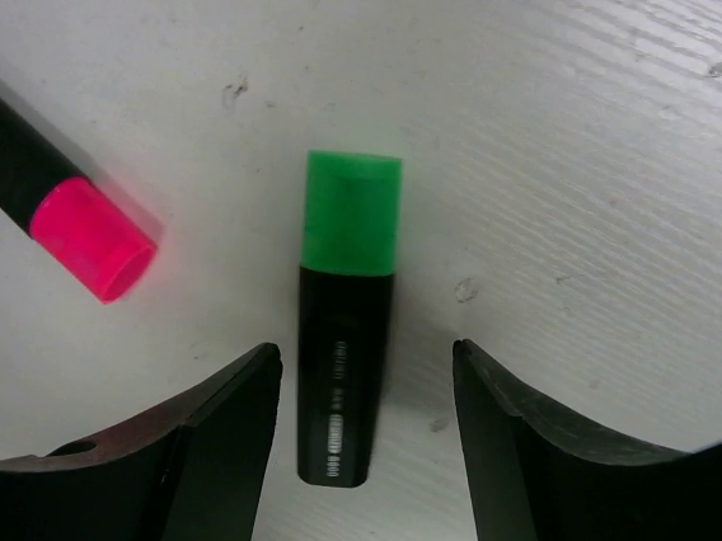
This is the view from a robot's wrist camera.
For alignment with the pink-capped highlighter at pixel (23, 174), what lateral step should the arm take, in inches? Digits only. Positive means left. +4.1
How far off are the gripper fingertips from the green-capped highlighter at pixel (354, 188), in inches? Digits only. 1.9
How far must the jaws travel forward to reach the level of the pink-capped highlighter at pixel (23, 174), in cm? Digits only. 4.3
